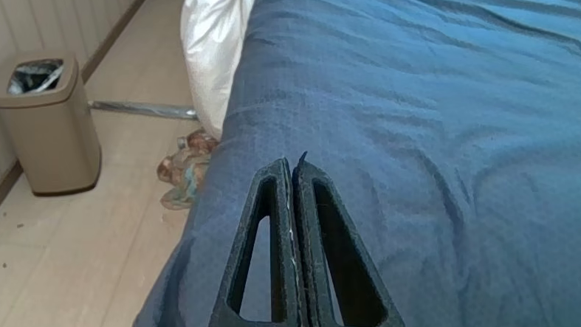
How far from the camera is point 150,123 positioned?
120.9 cm

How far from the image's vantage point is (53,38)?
46.24 inches

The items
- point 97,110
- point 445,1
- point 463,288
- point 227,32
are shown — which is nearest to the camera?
point 463,288

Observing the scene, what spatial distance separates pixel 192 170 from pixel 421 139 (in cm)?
76.2

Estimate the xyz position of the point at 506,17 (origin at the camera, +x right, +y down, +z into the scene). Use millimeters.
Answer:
(250, -169, 590)

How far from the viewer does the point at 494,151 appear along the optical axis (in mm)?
401

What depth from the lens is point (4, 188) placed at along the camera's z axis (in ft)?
3.207

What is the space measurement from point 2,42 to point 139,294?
0.620 m

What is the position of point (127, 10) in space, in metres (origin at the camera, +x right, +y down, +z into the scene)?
(-0.556, -0.516, 1.605)

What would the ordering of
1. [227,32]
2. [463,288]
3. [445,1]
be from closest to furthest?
[463,288], [445,1], [227,32]

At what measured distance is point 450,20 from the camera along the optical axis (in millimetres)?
579

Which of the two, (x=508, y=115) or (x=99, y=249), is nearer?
(x=508, y=115)

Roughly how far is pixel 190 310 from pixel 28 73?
0.836 m

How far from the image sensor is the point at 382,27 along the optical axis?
0.558m

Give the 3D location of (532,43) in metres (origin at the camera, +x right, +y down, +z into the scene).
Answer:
(0.258, -0.128, 0.545)

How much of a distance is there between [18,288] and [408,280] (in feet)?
2.519

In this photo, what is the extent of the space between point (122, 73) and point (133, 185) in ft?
1.612

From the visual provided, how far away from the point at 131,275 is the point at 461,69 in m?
0.667

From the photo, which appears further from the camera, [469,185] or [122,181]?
[122,181]

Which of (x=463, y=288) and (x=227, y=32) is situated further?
(x=227, y=32)

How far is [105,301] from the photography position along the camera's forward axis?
32.08 inches

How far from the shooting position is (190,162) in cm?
110.6

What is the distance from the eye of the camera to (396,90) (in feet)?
1.507
